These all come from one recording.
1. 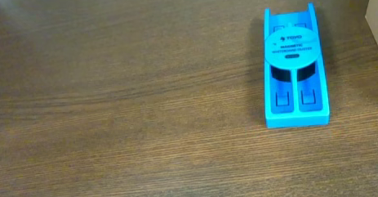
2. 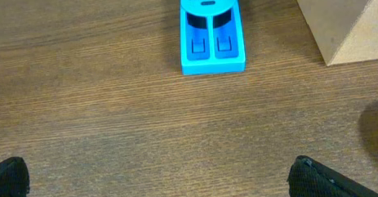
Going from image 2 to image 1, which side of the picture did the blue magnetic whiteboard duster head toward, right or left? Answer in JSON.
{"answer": "right"}
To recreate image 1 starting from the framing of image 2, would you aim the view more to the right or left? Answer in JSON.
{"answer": "left"}
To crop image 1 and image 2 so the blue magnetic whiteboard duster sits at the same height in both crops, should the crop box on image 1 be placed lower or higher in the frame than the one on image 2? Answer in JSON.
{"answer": "lower"}
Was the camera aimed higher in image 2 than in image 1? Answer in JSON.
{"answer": "no"}
